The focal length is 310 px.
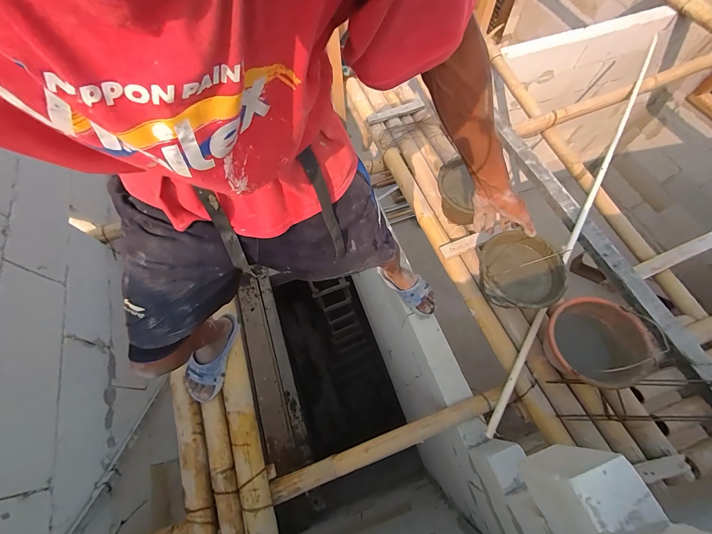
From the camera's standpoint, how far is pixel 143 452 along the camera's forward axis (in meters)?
1.112

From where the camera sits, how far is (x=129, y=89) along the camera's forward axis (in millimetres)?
186

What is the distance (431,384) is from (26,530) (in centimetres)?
111.7

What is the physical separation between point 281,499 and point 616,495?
82.9 cm

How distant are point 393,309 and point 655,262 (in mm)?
986

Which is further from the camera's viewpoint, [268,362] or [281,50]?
[268,362]

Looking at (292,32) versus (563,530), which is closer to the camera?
(292,32)

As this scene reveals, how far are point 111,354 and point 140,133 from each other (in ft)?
4.084

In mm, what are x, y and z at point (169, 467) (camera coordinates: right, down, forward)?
(-724, 781, 1198)

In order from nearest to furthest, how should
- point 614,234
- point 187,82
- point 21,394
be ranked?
point 187,82, point 21,394, point 614,234

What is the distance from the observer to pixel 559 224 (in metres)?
1.155

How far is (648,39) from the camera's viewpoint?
1.725 metres

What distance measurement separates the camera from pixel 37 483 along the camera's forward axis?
2.465 feet

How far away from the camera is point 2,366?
30.01 inches

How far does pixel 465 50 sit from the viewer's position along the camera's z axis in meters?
0.359

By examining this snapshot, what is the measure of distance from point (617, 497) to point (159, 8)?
2.318 ft

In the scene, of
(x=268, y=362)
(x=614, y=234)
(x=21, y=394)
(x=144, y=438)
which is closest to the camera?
(x=21, y=394)

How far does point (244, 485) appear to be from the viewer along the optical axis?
0.835 meters

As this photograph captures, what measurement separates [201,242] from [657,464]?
1.179 m

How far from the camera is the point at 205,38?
0.174 m

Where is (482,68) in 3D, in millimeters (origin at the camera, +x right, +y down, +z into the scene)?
(154, -242, 376)

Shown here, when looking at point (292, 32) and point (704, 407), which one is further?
point (704, 407)

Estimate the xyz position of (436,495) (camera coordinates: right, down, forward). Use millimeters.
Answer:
(442, 1253, 1693)
